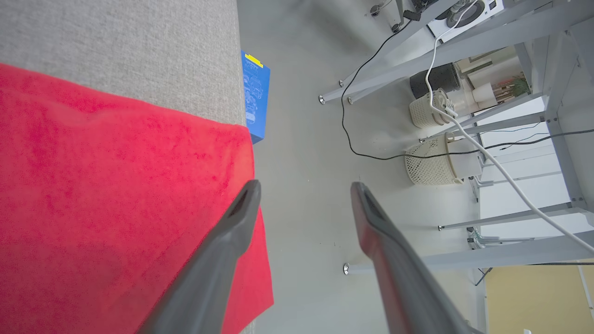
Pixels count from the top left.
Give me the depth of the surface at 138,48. 16.1 cm
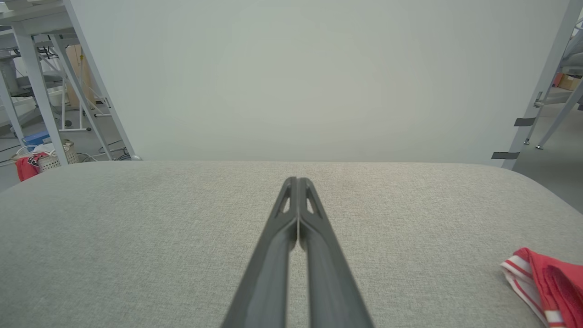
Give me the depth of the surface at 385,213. 30.1 cm
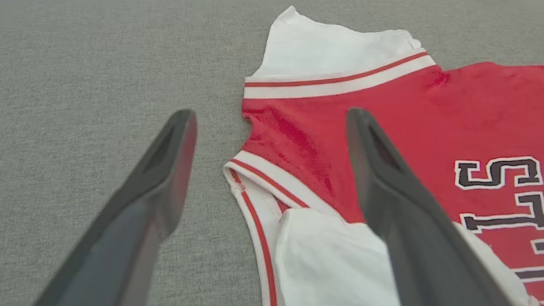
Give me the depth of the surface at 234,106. 29.1 cm
